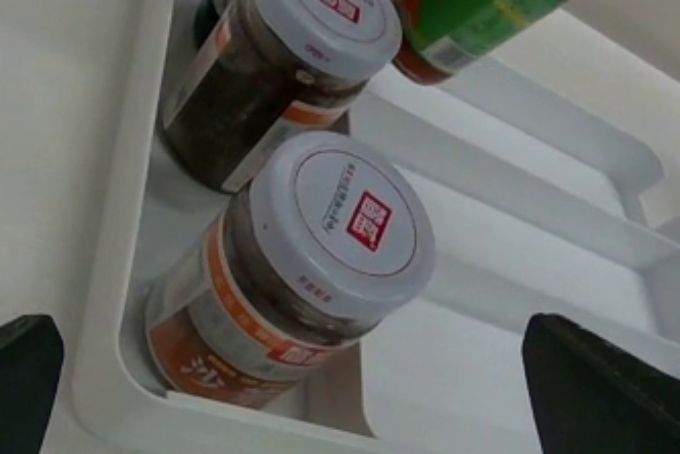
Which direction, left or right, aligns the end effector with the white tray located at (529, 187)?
Right

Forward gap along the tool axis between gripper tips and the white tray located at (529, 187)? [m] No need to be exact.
0.23 m

